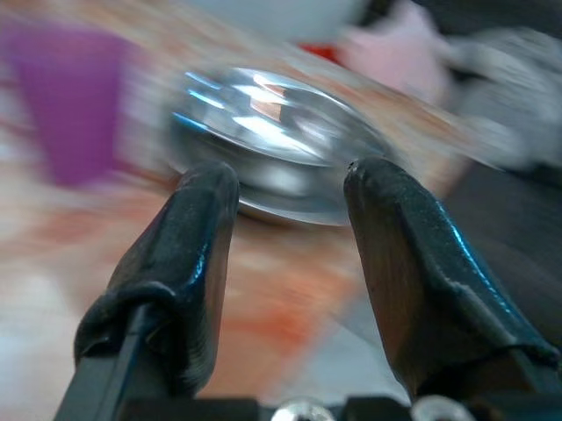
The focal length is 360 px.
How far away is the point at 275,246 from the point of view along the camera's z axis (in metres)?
0.237

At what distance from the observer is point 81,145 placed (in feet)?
0.714

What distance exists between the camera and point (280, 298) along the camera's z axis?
0.670 feet

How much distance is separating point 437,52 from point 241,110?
0.795 metres

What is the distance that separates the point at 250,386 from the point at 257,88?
0.239m

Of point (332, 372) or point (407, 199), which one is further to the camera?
point (332, 372)

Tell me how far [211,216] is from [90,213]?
7.27 inches

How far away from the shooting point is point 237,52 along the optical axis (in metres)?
0.609

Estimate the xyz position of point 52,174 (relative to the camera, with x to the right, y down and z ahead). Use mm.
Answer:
(-144, -16, 224)

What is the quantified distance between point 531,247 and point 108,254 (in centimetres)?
86.7

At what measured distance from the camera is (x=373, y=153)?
11.59 inches

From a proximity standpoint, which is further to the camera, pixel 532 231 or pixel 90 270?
pixel 532 231

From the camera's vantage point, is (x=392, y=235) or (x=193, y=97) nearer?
(x=392, y=235)

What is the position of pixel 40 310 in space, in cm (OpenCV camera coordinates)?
(-10.9, 5.1, 16.2)

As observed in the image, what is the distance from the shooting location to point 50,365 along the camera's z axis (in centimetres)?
14.4

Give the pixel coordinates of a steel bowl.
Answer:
(271, 131)

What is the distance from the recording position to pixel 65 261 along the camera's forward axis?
187 millimetres

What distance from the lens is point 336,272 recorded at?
232 mm
